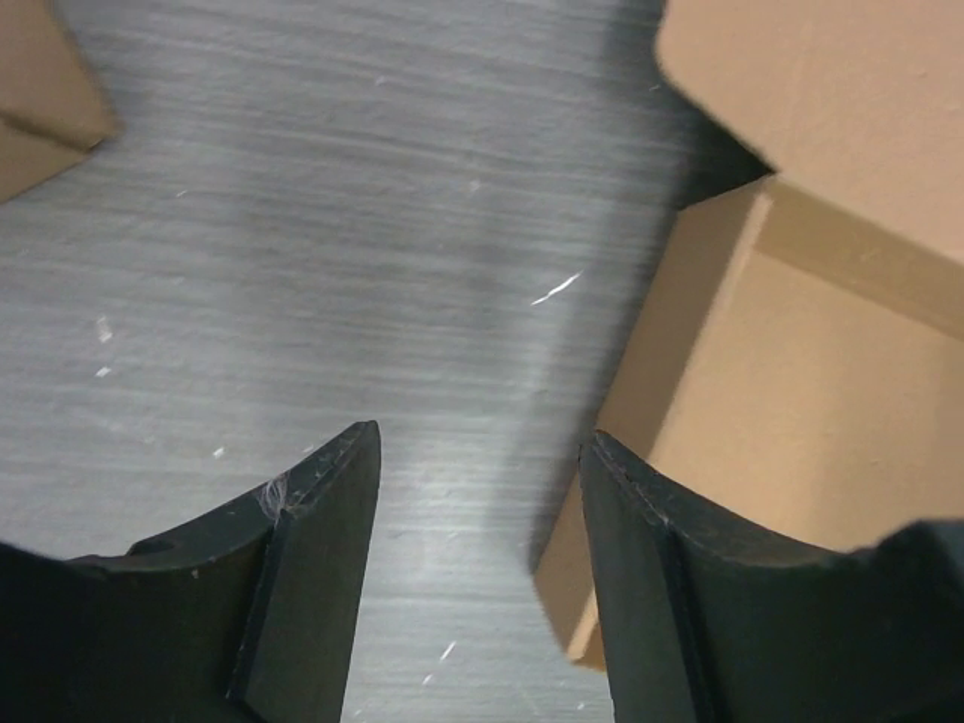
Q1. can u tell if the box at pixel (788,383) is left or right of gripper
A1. For the box at pixel (788,383), it's right.

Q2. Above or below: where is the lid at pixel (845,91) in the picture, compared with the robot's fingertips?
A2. The lid at pixel (845,91) appears above the robot's fingertips in the picture.

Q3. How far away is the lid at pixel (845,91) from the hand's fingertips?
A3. Roughly 18.3 cm.

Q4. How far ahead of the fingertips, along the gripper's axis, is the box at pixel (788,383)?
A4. 8.7 cm.

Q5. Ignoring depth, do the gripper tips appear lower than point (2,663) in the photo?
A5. No.

